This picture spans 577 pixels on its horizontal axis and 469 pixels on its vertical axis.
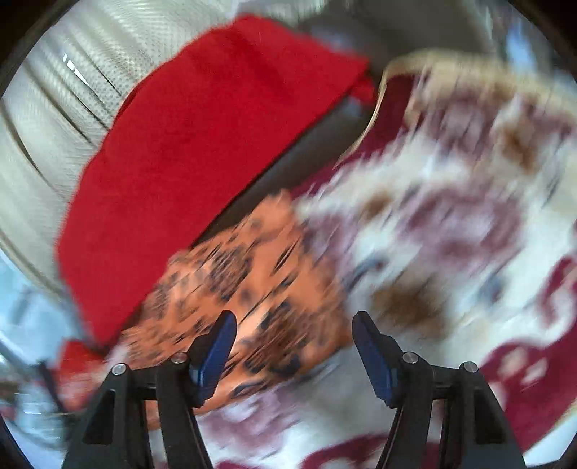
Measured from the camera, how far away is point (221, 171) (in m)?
0.42

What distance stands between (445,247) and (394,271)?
4.8 cm

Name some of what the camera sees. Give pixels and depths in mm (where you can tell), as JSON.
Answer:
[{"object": "blanket", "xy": [450, 235], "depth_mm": 148}, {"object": "garment", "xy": [252, 277]}]

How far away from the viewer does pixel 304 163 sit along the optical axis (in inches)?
15.55

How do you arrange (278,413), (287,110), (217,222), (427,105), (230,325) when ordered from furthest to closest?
(217,222)
(287,110)
(427,105)
(278,413)
(230,325)

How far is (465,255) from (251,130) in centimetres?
41.6

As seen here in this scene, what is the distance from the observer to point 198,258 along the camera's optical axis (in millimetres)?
287

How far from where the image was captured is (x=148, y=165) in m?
0.44

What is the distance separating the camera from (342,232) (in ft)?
0.77

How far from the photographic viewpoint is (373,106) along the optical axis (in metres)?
0.35

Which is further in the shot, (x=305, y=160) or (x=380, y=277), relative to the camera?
(x=305, y=160)

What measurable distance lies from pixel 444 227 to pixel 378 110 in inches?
11.80

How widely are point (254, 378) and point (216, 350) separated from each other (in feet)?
0.23

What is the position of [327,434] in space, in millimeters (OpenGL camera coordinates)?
(25, -126, -112)

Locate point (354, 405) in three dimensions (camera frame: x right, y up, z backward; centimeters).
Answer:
(4.2, -10.3, -11.8)

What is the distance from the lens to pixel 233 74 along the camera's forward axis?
356 millimetres

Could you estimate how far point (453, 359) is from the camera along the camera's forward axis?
0.312 ft

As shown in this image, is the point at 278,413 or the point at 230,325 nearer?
the point at 230,325
